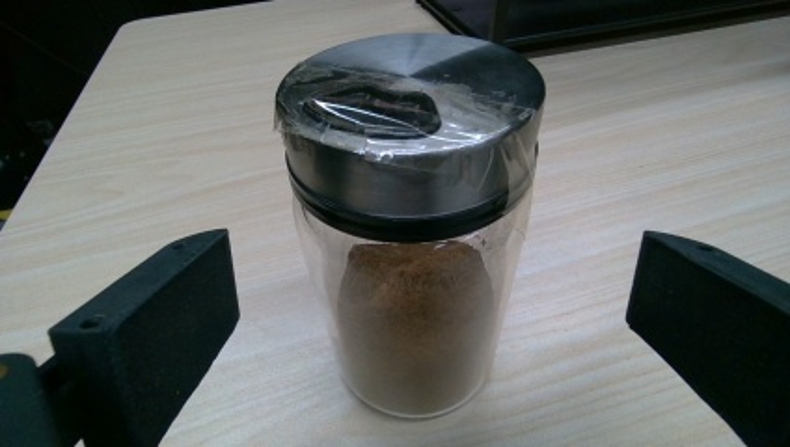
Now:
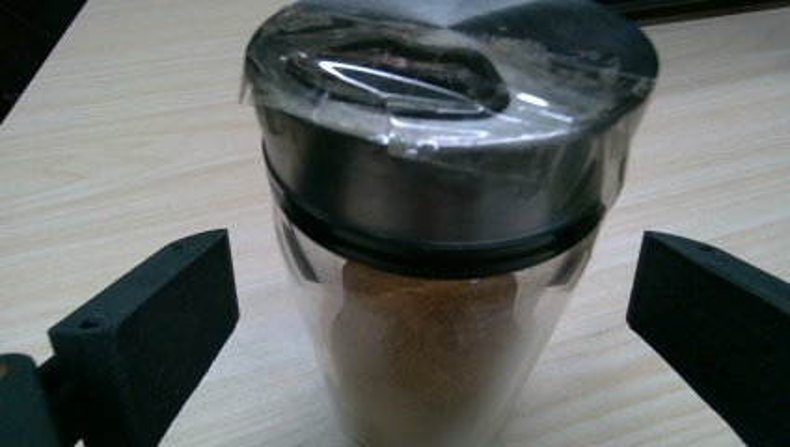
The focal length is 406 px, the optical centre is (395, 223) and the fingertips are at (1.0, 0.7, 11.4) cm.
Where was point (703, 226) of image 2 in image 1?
[664, 221]
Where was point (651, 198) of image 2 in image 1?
[620, 198]
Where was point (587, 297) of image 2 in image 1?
[559, 283]
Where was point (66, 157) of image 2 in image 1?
[105, 177]
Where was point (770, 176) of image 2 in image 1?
[728, 176]
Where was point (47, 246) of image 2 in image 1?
[95, 253]
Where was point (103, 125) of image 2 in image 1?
[136, 148]
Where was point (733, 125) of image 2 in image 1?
[698, 132]
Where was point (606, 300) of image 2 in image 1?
[575, 286]
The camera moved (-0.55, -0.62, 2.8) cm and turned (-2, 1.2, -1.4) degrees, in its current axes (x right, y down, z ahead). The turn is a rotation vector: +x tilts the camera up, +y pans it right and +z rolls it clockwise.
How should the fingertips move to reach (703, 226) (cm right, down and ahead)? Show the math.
Same point in image 1: (664, 221)
Lens distortion: small
With the camera's turn undone = (664, 221) rotated by (2, -1.2, 1.4) degrees = (652, 213)
Parallax in x = 652 - 703 = -51 px
Pixels from centre = 652 - 395 = 257 px
Depth = (focal length × move right - pixels from centre × move ahead) / parallax = (406 × (-0.55) - 257 × 2.8) / (-51) = (-223.3 - 719.6) / (-51) = -942.9 / (-51) = 18.5 cm
Right of the camera ≈ 14.2 cm
Down from the camera ≈ 0.1 cm
Offset = (right, down, depth) - fingertips = (14.2, 0.1, 18.5) - (1.0, 0.7, 11.4) = (13.2, -0.6, 7.1) cm
Would the fingertips close on that exact spot? no
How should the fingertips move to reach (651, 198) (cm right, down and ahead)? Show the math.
Same point in image 1: (620, 198)
Lens distortion: small
With the camera's turn undone = (620, 198) rotated by (2, -1.2, 1.4) degrees = (610, 189)
Parallax in x = 610 - 651 = -41 px
Pixels from centre = 610 - 395 = 215 px
Depth = (focal length × move right - pixels from centre × move ahead) / parallax = (406 × (-0.55) - 215 × 2.8) / (-41) = (-223.3 - 602) / (-41) = -825.3 / (-41) = 20.1 cm
Right of the camera = (x - centre x) × depth / focal length = (651 - 395) × 20.1 / 406 = 12.7 cm
Down from the camera = (y - centre y) × depth / focal length = (198 - 223) × 20.1 / 406 = -1.2 cm
Offset = (right, down, depth) - fingertips = (12.7, -1.2, 20.1) - (1.0, 0.7, 11.4) = (11.7, -1.9, 8.7) cm
Would the fingertips close on that exact spot? no
